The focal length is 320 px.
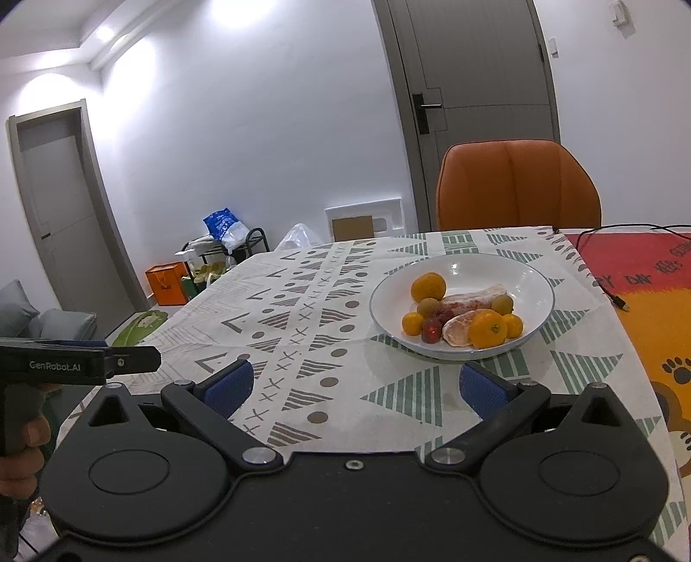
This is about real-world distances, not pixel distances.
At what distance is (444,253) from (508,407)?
478 millimetres

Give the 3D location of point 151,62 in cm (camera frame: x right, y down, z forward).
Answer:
(-155.6, -171.0, 164.9)

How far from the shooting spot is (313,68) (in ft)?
5.106

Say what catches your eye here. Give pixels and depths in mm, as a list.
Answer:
- large orange (428, 287): 381 mm
- table (302, 303): 466 mm
- peeled segment (459, 331): 319 mm
- red fruit (431, 331): 324 mm
- bowl (529, 277): 352 mm

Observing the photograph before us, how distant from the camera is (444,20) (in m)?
1.268

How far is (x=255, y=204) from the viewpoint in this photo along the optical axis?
6.738 feet

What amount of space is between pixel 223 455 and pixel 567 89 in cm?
184.4

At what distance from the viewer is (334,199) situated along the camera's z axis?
1.923m

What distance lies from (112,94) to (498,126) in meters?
3.001

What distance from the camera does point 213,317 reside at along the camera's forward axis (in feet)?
1.622

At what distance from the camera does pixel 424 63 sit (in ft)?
4.670

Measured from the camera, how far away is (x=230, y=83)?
1.672m

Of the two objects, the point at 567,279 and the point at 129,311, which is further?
the point at 129,311

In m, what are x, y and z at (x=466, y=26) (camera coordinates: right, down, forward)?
(0.611, -1.416, 1.254)

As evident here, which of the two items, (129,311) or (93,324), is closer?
(93,324)

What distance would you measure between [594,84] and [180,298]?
3.067 m

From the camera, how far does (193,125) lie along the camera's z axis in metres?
1.854

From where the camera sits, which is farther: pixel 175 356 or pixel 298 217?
pixel 298 217
